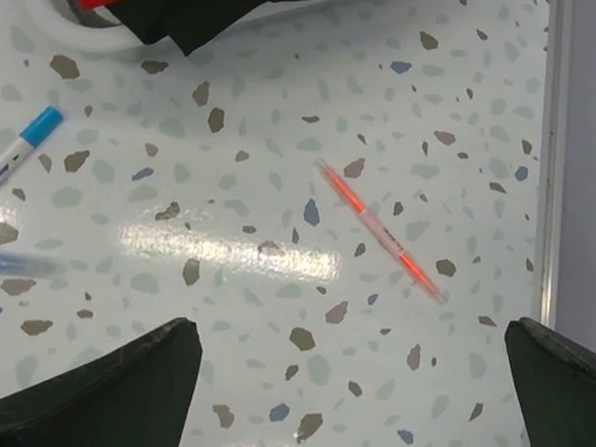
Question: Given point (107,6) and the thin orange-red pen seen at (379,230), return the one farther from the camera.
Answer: Farther: the thin orange-red pen seen at (379,230)

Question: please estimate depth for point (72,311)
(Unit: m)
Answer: It's roughly 0.389m from the lens.

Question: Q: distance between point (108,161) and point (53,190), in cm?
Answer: My estimate is 4.2cm.

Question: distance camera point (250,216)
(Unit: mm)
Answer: I'd say 424mm.

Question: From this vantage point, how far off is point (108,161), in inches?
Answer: The depth is 16.2in.

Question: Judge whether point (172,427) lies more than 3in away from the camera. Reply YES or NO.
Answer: YES

